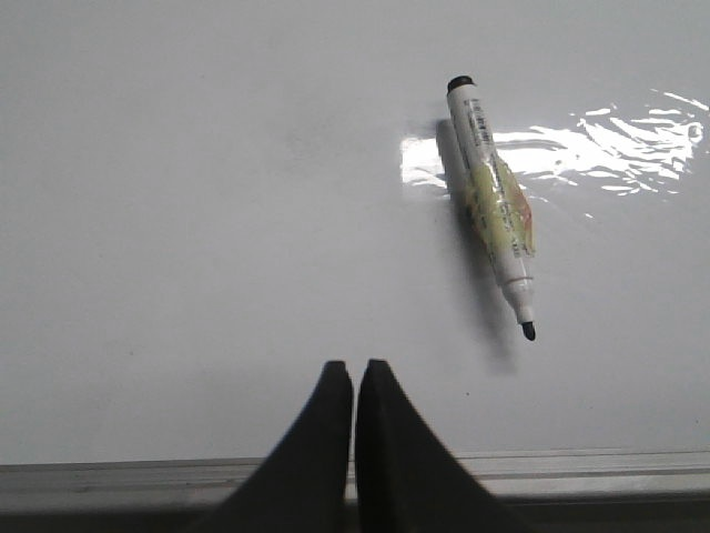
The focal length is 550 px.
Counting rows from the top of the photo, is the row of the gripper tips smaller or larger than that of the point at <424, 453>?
The row number is smaller for the gripper tips.
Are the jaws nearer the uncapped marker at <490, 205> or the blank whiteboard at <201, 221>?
The uncapped marker is nearest.
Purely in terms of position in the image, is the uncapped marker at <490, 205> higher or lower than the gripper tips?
The uncapped marker at <490, 205> is higher in the image.
